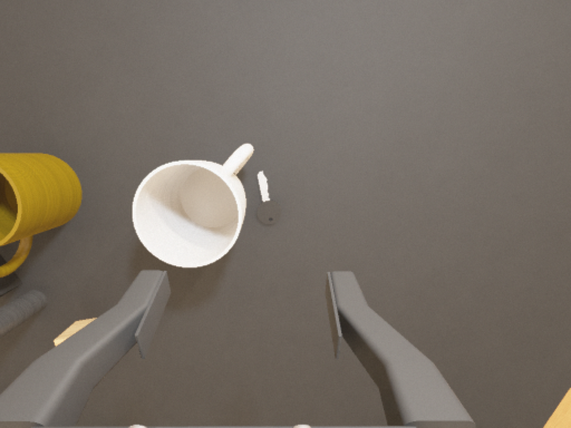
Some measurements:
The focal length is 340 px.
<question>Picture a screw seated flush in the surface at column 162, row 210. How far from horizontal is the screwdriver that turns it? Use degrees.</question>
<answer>3</answer>
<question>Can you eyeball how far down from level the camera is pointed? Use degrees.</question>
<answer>80</answer>
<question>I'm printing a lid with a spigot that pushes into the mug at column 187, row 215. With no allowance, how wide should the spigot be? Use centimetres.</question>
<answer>7.7</answer>
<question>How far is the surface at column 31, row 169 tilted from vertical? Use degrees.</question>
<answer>0</answer>
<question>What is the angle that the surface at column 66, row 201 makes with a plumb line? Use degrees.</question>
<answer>0</answer>
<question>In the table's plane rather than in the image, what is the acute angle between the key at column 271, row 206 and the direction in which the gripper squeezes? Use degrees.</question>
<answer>88</answer>
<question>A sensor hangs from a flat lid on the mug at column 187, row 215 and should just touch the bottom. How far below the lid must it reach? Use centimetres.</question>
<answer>10.6</answer>
